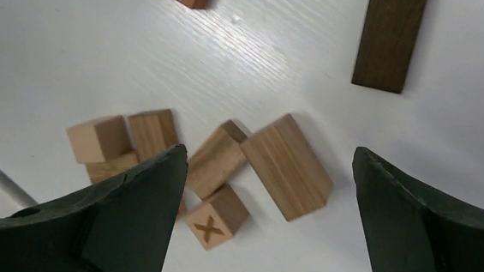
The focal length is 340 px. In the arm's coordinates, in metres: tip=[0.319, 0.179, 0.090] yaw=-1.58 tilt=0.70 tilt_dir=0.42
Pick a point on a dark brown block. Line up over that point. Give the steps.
Dark brown block: pixel (397, 1)
Spot straight below the gripper: (315, 110)
Offset right in the picture ≈ 0.046 m
Offset up in the picture ≈ 0.067 m
Picture right, in the arm's axes = (cos(yaw), sin(yaw)) = (cos(-1.58), sin(-1.58)) = (-0.009, -1.000)
Picture up, in the arm's axes = (-sin(yaw), cos(yaw)) = (1.000, -0.009)
Move = offset right · picture right + offset up · picture up = 0.046 · (-0.009, -1.000) + 0.067 · (1.000, -0.009) = (0.067, -0.047) m
New position = tip + move = (0.319, 0.179) + (0.067, -0.047) = (0.386, 0.132) m
Distance to move = √(0.067² + (-0.047)²) = 0.082 m
Lined up before the move (within 0.02 m)? 0.082 ≥ 0.02, so no
